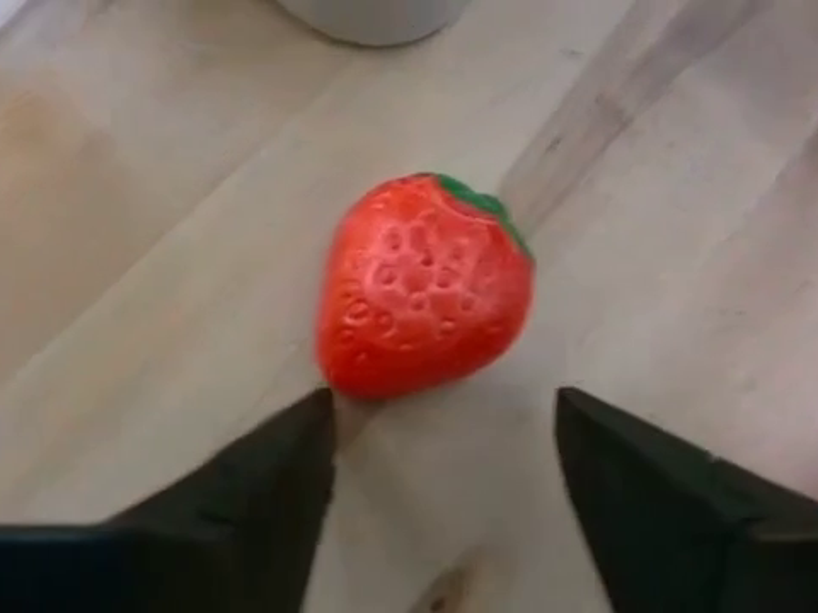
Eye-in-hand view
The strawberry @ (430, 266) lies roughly 0.031 metres from the fingertips.
